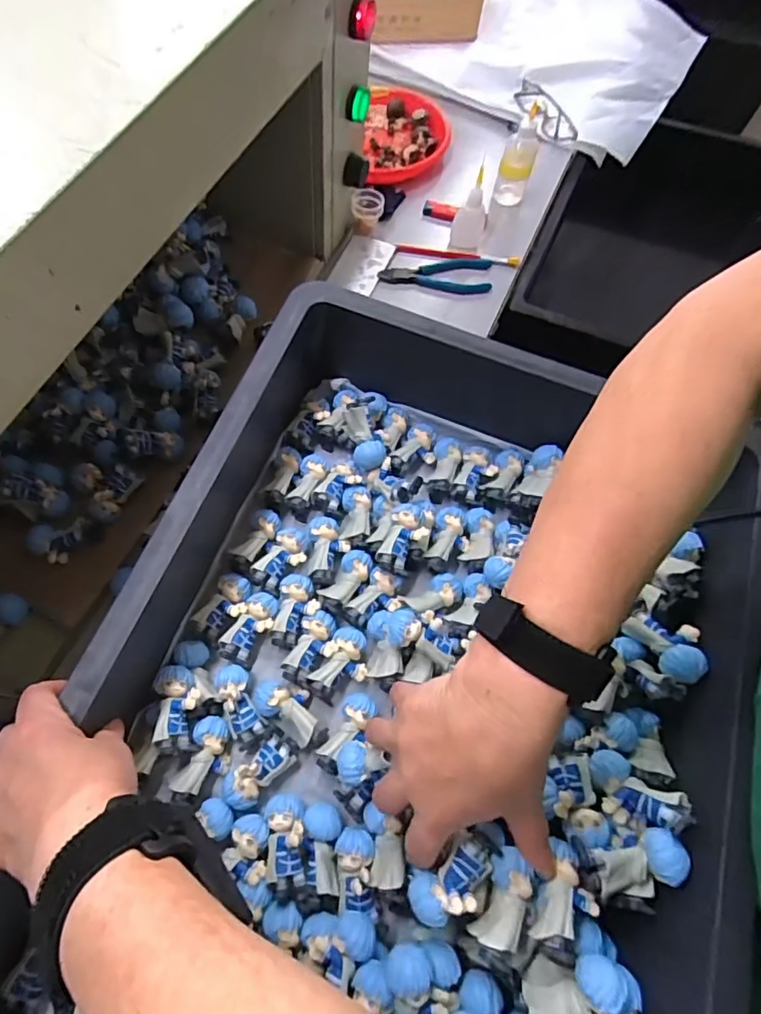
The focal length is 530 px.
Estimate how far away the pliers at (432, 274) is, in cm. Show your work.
Edges: (378, 281), (489, 282)
Physical span across the line of sight: about 13.2 cm
Span in the image = sqrt((489 - 378)^2 + (282 - 281)^2) = 111 px
Depth = focal length * physical span / span in the image = 530 * 13.2 / 111 = 63.0 cm
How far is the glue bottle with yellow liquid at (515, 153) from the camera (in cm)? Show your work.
Edges: (537, 101), (502, 207)
Physical span across the line of sight: about 13.5 cm
Span in the image = sqrt((537 - 502)^2 + (207 - 101)^2) = 112 px
Depth = focal length * physical span / span in the image = 530 * 13.5 / 112 = 63.9 cm
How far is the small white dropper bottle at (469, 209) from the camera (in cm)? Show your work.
Edges: (484, 160), (461, 252)
Physical span across the line of sight: about 11.1 cm
Span in the image = sqrt((484 - 461)^2 + (252 - 160)^2) = 95 px
Depth = focal length * physical span / span in the image = 530 * 11.1 / 95 = 61.9 cm
